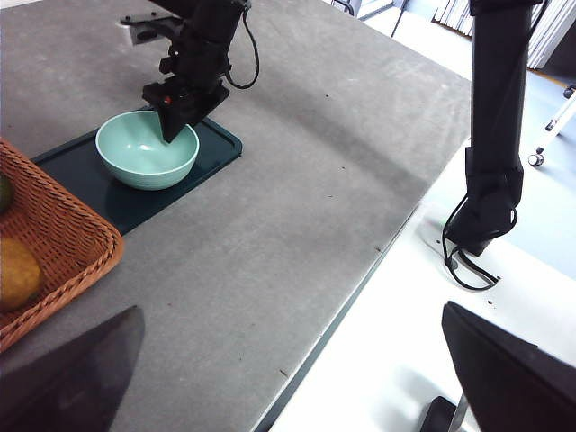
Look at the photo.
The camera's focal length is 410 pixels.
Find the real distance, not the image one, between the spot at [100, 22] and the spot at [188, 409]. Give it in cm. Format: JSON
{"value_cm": 72.4}

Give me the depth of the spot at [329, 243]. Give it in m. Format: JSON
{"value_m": 0.549}

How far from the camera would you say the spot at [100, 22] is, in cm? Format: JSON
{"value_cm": 77.5}

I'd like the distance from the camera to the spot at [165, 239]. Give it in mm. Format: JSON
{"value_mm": 494}

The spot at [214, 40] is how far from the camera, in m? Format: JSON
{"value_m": 0.483}

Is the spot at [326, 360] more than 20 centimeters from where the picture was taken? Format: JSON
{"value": true}

